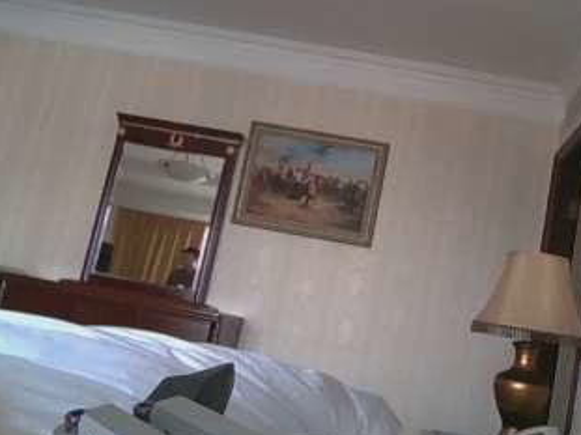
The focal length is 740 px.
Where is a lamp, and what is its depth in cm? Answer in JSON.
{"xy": [529, 308], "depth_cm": 260.1}
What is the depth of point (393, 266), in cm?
400.5
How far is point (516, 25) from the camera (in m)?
3.51
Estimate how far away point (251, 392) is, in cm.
143.3
